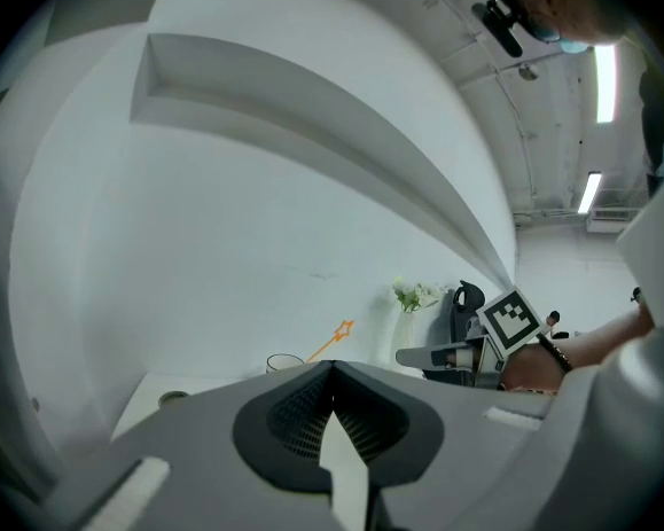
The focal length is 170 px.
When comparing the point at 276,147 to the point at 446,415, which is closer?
the point at 446,415

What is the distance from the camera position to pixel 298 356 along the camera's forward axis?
1.389 feet

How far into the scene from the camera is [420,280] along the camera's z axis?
0.717 m

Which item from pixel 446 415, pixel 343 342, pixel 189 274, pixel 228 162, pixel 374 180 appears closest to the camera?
pixel 446 415

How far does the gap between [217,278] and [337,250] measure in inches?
12.41

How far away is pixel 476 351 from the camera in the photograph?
0.155m

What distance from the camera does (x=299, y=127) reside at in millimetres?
423

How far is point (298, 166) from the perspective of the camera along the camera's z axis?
0.427m

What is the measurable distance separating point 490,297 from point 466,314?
148.5cm

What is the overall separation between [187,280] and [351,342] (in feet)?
1.567

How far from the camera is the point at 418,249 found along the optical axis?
2.314 ft

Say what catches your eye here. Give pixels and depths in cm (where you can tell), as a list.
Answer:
- star stick (332,341): 47.6 cm
- cup (287,364)

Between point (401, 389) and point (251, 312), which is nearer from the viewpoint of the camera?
point (401, 389)

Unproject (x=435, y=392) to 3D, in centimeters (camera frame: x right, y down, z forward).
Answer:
(4.8, 5.8, 6.0)

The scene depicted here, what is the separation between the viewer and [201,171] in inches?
12.06

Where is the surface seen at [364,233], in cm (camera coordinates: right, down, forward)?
(10.2, -10.3, 54.3)

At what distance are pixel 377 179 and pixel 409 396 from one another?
0.646 meters

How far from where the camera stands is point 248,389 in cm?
6.6
